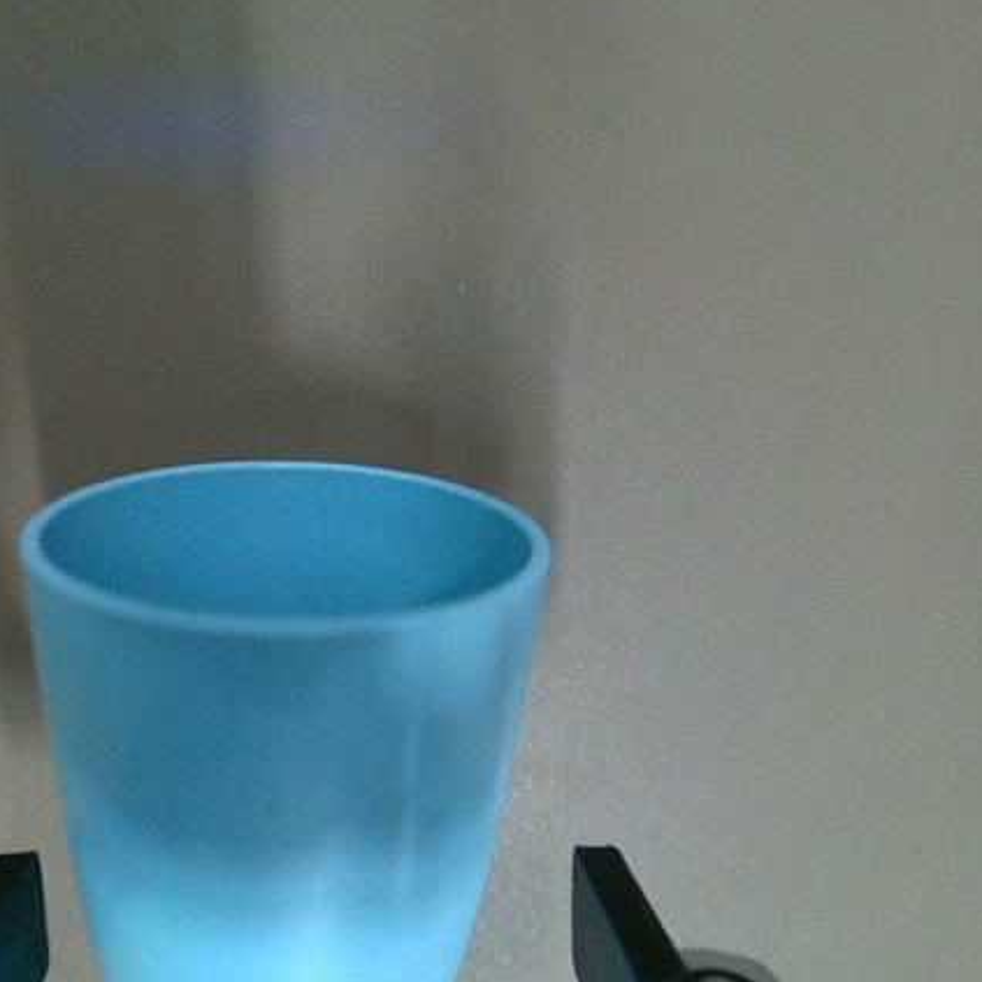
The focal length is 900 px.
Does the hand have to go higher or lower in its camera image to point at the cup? up
